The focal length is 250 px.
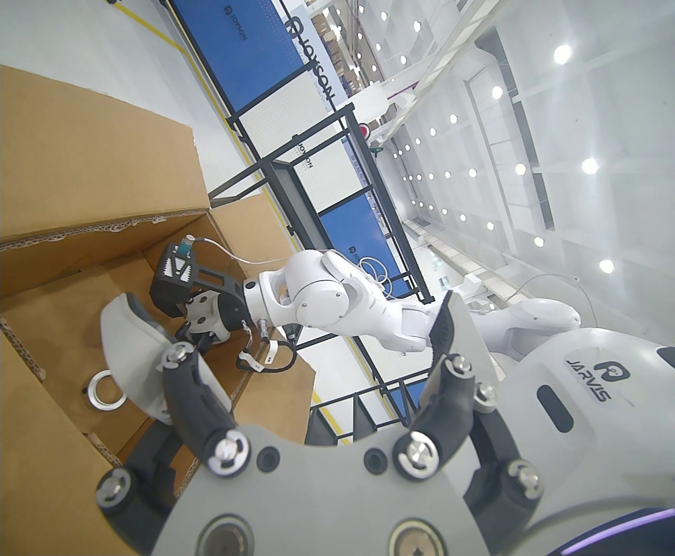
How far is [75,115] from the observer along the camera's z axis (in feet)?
0.633

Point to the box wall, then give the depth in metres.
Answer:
(79, 158), 0.196 metres

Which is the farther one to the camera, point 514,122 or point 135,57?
point 514,122

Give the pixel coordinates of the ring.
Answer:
(106, 390)

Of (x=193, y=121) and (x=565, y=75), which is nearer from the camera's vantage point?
(x=193, y=121)

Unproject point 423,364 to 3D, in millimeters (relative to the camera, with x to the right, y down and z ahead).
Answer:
(1349, 1103, 3344)

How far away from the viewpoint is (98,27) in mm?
1393

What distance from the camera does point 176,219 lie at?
32.9 cm

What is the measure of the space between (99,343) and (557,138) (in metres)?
5.696

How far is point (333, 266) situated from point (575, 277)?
6.102m

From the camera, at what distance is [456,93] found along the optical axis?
4709 mm

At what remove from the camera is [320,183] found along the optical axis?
293.1 cm

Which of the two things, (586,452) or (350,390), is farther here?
(350,390)

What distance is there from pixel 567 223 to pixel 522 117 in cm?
198.2

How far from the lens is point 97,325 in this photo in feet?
1.049

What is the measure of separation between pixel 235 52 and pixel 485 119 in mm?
4454

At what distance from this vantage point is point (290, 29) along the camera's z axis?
245.8 centimetres

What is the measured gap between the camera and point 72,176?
0.621 feet

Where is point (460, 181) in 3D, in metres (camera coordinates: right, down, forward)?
(3.226, -2.364, 5.794)
